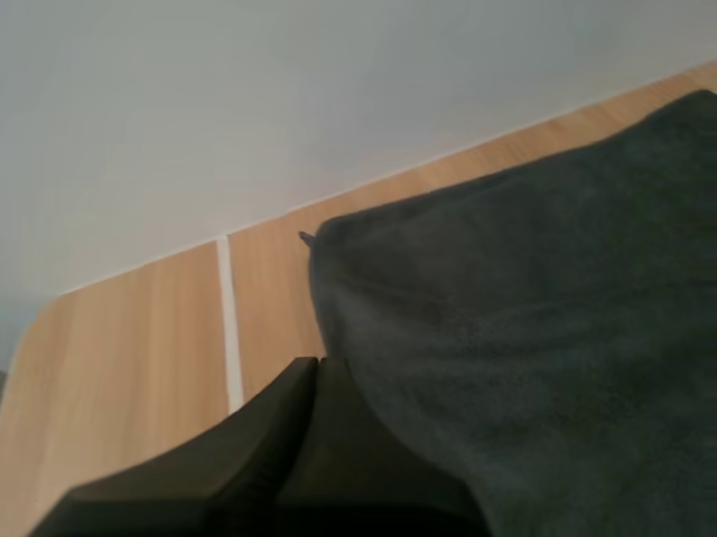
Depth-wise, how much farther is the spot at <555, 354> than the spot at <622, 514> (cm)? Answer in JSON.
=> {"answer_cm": 6.9}
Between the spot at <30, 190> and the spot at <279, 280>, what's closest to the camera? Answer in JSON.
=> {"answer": "spot at <30, 190>"}
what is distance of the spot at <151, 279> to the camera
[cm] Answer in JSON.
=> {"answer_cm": 49.0}
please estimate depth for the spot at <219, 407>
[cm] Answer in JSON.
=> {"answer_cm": 37.6}
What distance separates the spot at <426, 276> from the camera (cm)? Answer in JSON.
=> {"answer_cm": 39.4}
